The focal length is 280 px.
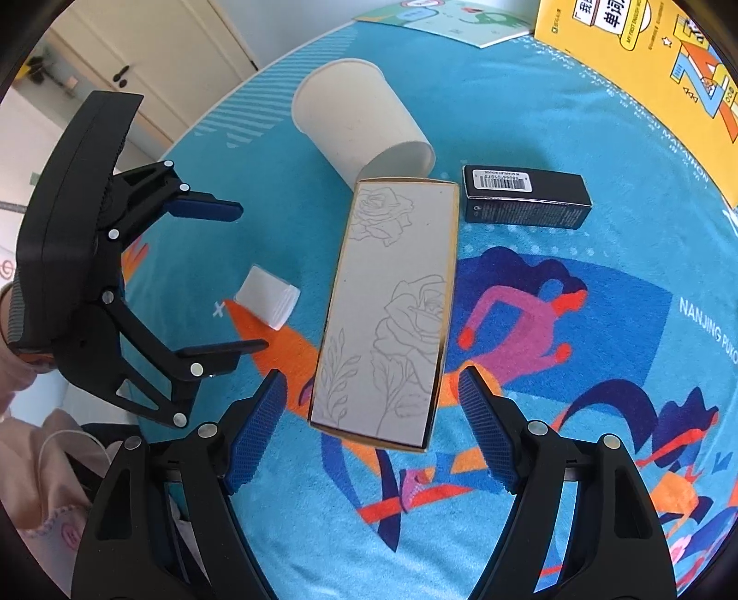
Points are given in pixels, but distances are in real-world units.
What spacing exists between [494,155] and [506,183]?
5.3 cm

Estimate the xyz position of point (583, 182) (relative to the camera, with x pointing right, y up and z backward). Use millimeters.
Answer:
(121, 68, -118)

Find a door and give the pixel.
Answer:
[138,50]

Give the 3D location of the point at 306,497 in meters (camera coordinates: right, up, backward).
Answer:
(-0.040, -0.118, -0.137)

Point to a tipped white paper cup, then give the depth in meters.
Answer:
(360, 120), 0.127 meters

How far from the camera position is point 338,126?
133mm

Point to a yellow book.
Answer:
(646,60)

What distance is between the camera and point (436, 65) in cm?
20.3

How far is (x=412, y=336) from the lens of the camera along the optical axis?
3.93 inches

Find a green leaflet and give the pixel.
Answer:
(442, 18)

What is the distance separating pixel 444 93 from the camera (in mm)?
189

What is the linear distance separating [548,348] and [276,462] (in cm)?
17.0

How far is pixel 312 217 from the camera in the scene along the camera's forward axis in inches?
7.21

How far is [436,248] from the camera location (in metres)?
0.11

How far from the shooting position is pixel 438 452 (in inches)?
5.06

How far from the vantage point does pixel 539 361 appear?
5.01 inches

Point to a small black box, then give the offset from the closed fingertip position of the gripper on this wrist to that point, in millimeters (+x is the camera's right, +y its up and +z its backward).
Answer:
[526,196], offset (78, 90, 5)

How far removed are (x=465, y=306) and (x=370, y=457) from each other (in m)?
0.10

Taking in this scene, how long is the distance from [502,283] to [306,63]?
35.2 centimetres

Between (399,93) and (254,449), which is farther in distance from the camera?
(399,93)

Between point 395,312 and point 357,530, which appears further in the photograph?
point 357,530

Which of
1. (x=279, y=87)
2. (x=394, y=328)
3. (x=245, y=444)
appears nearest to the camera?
(x=245, y=444)
